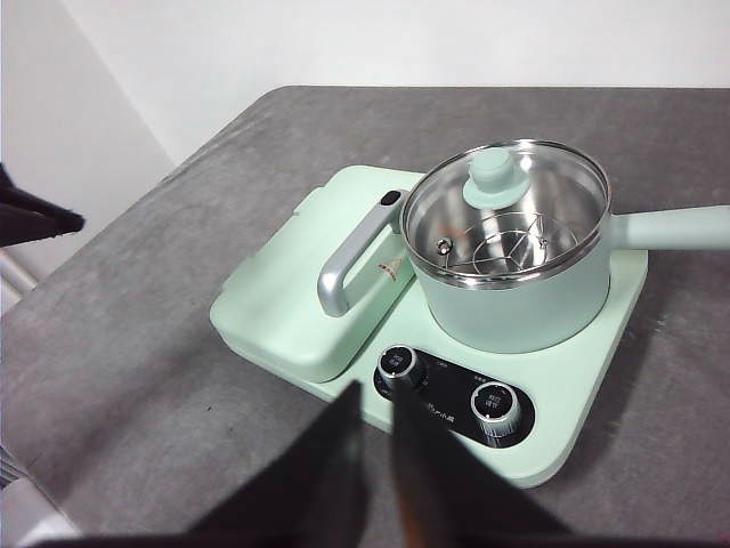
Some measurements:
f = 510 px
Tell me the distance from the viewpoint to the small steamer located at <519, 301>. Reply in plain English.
It's 357 mm away.
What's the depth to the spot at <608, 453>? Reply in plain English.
Estimated at 384 mm.
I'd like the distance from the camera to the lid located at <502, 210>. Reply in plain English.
The camera is 383 mm from the lid located at <502, 210>.
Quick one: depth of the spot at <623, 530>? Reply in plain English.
348 mm, roughly.
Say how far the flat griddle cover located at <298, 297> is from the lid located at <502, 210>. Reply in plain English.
Roughly 204 mm in a straight line.
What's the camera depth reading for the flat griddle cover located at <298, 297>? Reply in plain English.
478 mm, roughly.
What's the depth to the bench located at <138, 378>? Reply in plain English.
Around 599 mm.
